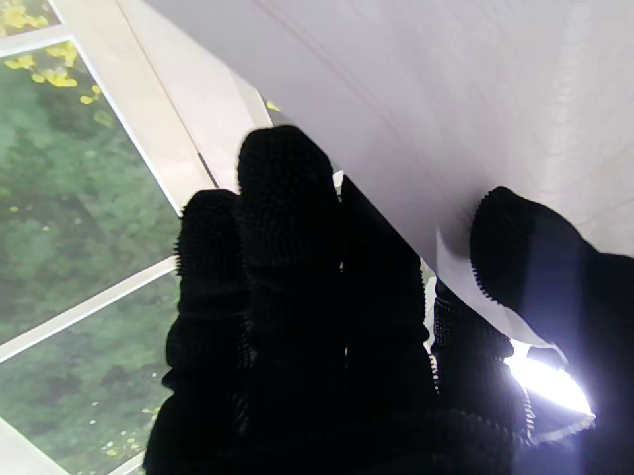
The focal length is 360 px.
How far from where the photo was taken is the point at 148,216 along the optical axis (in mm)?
368

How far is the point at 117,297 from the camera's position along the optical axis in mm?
367

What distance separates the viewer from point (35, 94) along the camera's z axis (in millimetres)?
310

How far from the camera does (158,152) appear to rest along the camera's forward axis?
0.364m

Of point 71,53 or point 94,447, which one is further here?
point 94,447

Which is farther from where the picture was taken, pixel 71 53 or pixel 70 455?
pixel 70 455

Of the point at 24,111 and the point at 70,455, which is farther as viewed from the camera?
the point at 70,455

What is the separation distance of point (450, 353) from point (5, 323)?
38.0 cm

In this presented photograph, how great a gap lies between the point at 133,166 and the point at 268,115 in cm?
14.9

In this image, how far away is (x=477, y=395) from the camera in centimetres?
9.5

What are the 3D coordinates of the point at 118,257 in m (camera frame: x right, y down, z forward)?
(-0.184, 0.019, 0.361)

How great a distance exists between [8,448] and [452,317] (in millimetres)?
449

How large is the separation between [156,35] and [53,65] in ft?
0.288

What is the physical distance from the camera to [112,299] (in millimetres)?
366

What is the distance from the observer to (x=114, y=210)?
35.3cm

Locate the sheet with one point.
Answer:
(520, 99)

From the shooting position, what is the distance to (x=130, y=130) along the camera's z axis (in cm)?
34.8

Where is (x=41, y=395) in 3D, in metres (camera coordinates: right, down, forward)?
(-0.251, 0.145, 0.359)
